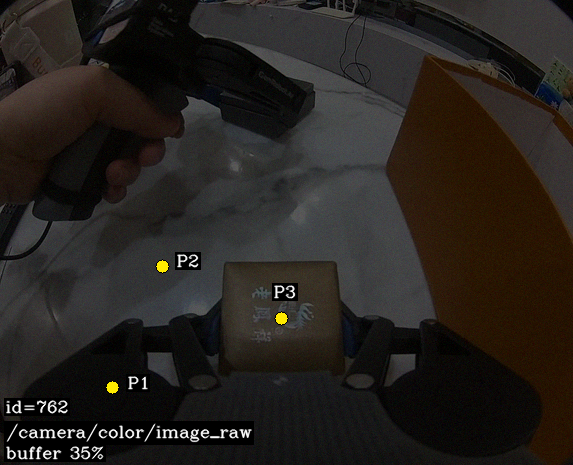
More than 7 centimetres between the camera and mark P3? Yes.
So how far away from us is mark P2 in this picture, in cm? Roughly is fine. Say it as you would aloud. Nineteen centimetres.
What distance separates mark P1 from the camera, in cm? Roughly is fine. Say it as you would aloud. Five centimetres.
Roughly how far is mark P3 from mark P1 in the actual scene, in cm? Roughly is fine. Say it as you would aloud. Seven centimetres.
